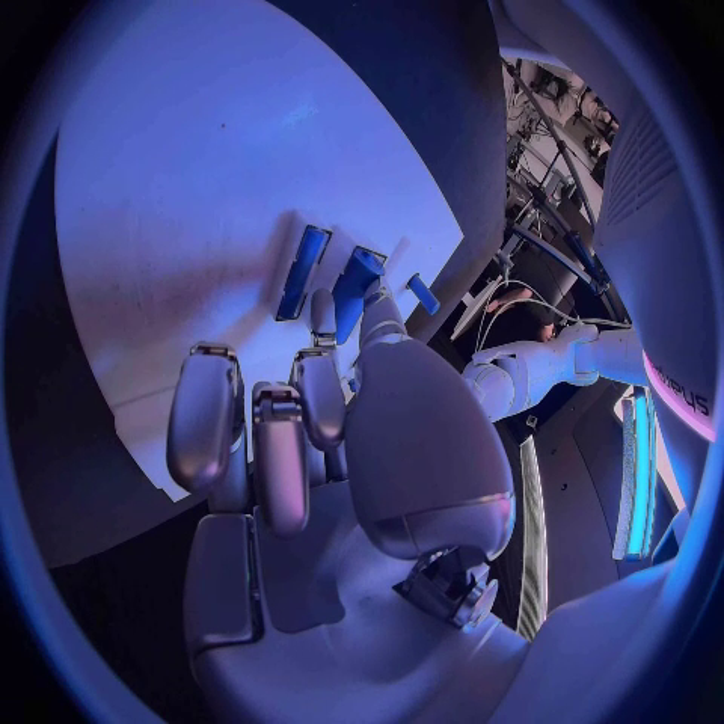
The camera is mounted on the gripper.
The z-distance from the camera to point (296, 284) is 11.7 centimetres.
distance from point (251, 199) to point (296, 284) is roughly 4.9 centimetres
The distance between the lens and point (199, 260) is 7.5 centimetres.
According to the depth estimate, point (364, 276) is 12.5 centimetres from the camera.
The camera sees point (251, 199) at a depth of 7.5 centimetres.
